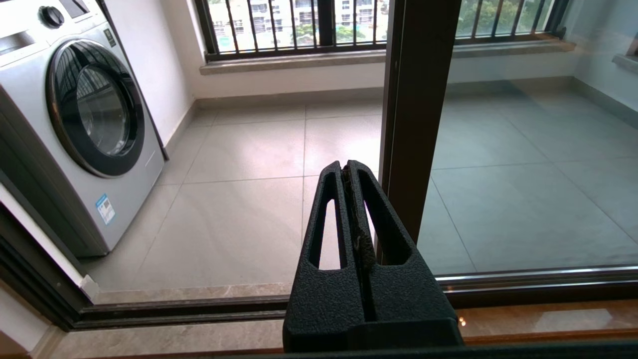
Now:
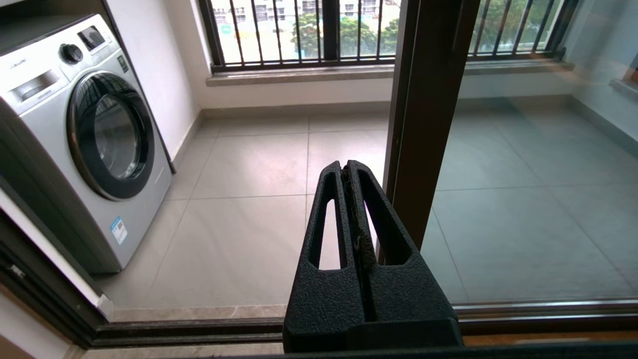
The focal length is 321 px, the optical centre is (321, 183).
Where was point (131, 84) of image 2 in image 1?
[118, 58]
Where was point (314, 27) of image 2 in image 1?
[308, 11]
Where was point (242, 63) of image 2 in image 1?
[236, 50]
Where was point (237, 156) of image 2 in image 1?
[231, 142]
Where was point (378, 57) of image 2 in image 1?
[374, 41]
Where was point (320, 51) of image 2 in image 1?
[315, 36]
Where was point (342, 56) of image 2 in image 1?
[338, 41]
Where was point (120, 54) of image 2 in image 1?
[107, 27]
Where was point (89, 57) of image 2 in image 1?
[72, 24]
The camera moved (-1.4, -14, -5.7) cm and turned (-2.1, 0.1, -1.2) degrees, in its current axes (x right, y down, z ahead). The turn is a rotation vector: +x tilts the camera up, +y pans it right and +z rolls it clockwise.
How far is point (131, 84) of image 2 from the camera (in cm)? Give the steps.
In image 1: (118, 58)
Lens distortion: small
Without the rotation = (118, 58) rotated by (2.1, -0.1, 1.2) degrees = (117, 40)
Disparity in y = 40 - 84 = -44 px
Pixels from centre = 40 - 183 = -143 px
Depth = (focal length · move down - pixels from centre · move ahead) / disparity = (321 · (-14) - (-143) · (-5.7)) / (-44) = (-4494 - 815.1) / (-44) = -5309.1 / (-44) = 120.7 cm
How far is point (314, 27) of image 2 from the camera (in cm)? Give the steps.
In image 1: (308, 11)
Lens distortion: small
Without the rotation = (308, 11) rotated by (2.1, -0.1, 1.2) degrees = (311, -5)
Disparity in y = -5 - 27 = -32 px
Pixels from centre = -5 - 183 = -188 px
Depth = (focal length · move down - pixels from centre · move ahead) / disparity = (321 · (-14) - (-188) · (-5.7)) / (-32) = (-4494 - 1071.6) / (-32) = -5565.6 / (-32) = 173.9 cm
